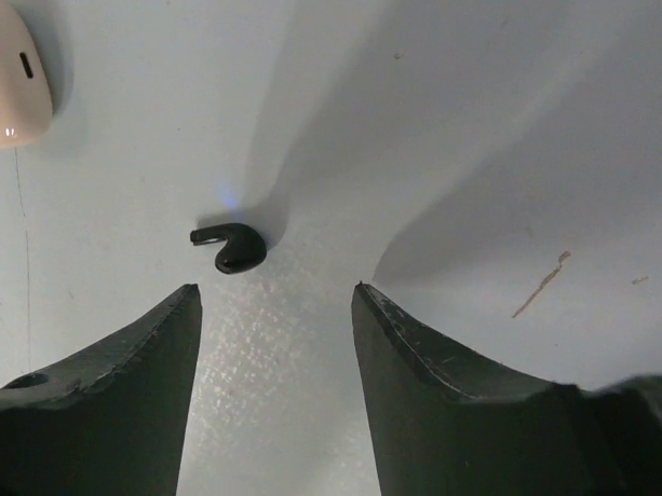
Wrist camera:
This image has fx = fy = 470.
Q: The small black earbud: left or right of the hand? Format: JSON
A: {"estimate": "left"}
Q: Compute the distance along the gripper's forward axis from the finger tips to the small black earbud. In millimeters, please. Format: JSON
A: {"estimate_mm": 18}
